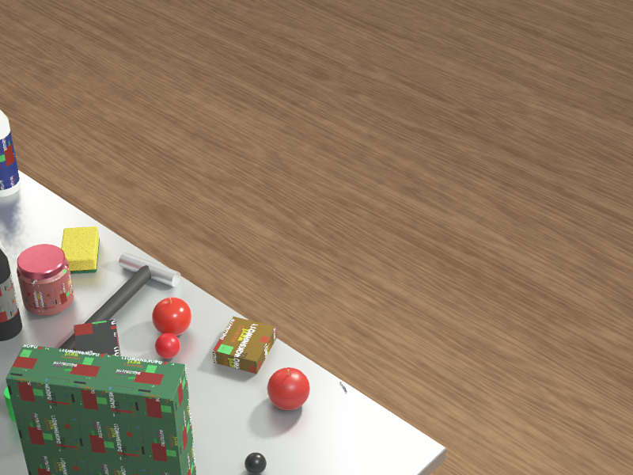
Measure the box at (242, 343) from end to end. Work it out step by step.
Physical span ≈ 8.0 cm
Edges: (220, 338), (269, 351)
Apparent span = sqrt((269 - 220)^2 + (351 - 338)^2) = 51 px
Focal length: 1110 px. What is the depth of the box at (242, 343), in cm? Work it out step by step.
Depth = focal length * physical span / apparent span = 1110 * 8.0 / 51 = 174.1 cm
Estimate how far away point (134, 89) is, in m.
3.753
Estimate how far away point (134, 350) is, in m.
1.774
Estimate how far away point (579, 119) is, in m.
3.622
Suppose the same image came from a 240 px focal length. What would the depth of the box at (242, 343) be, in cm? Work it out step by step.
Depth = focal length * physical span / apparent span = 240 * 8.0 / 51 = 37.6 cm
